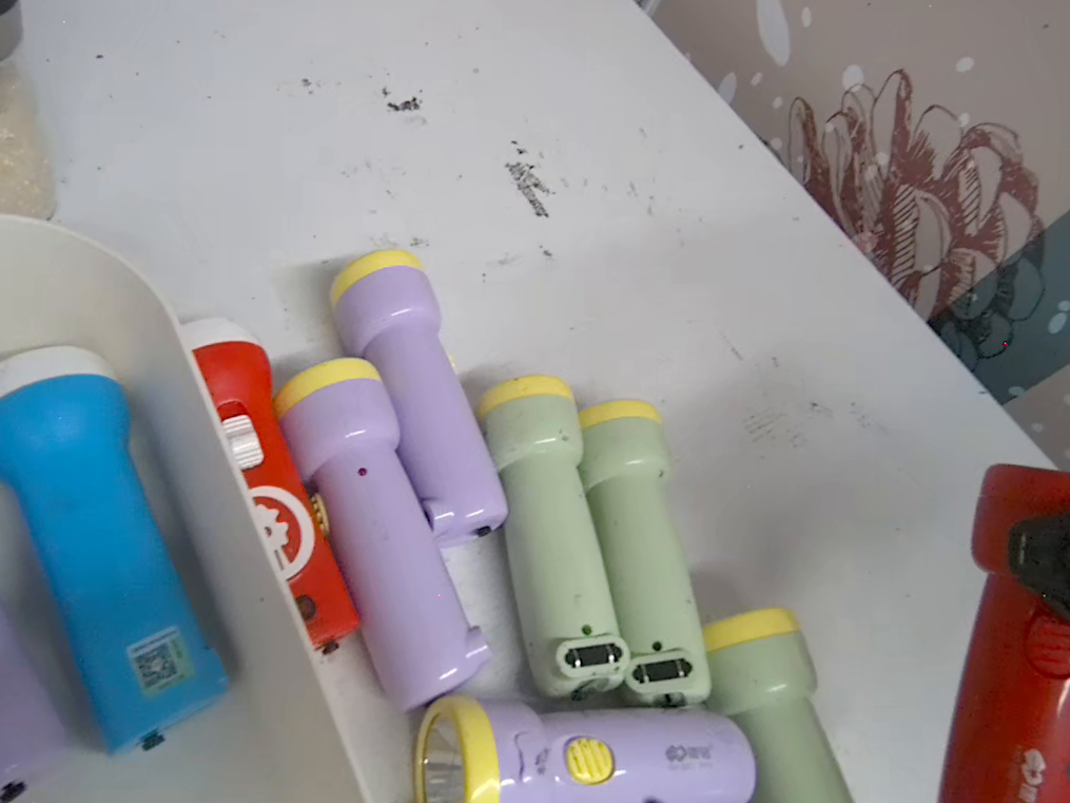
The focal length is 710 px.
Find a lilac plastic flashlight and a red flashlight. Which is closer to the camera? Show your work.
Lilac plastic flashlight: pixel (384, 304), depth: about 30.3 cm
Red flashlight: pixel (230, 357), depth: about 25.6 cm
Compare the depths: 25.6 < 30.3
Closer: red flashlight
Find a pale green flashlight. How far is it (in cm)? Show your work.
Pixel: (574, 643)
Endpoints: (518, 378), (586, 694)
Span in pixels = sqrt((586 - 518)^2 + (694 - 378)^2) = 323 px
Actual span: about 12.0 cm
Distance = focal length * actual span / span in pixels = 710 * 12.0 / 323 = 26.4 cm
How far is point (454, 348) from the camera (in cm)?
36.0
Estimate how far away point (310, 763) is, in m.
0.192
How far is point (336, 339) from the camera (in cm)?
33.5
